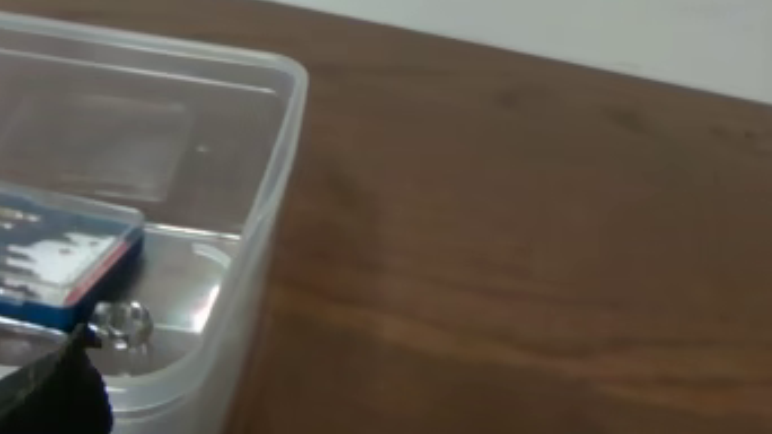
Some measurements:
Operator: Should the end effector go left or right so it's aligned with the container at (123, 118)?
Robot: Left.
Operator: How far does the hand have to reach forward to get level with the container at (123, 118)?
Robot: Still 9.5 in.
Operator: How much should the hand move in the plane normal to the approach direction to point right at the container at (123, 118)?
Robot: Move 6.0 in left and 2.4 in down.
